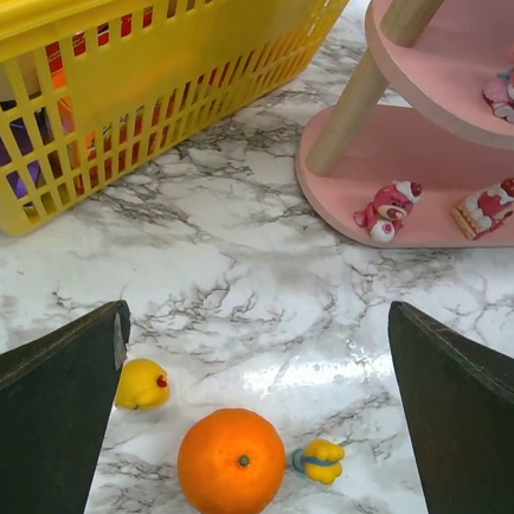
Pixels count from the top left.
With columns numbered from the left edge, is the column shift that would bring the strawberry-topped figurine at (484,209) to the centre positive or negative?

Negative.

If a rail moved the gripper sideways until it reached the strawberry-topped figurine, would it carry the gripper left or right in the camera image?

Right.

To tow the yellow basket at (51,84) toward the nearer side edge of the picture, do you pull it right?

No.

In the picture, is moving to the yellow basket at (51,84) from the centre a move away from or towards the left edge?

Towards.

